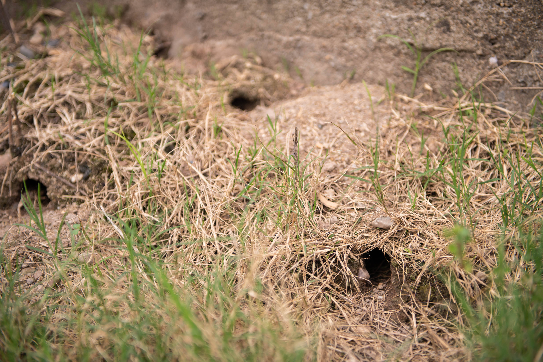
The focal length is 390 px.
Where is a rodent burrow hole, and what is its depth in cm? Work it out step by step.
Position in the image: (377, 265)
Edge pixels: (372, 249), (383, 282)
Apparent size = sqrt((383 - 372)^2 + (282 - 249)^2) = 35 px
Actual size ≈ 5.0 cm
Distance = focal length * actual size / apparent size = 390 * 5.0 / 35 = 55.7 cm
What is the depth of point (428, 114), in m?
0.66
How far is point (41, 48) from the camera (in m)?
0.79
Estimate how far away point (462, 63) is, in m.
0.64
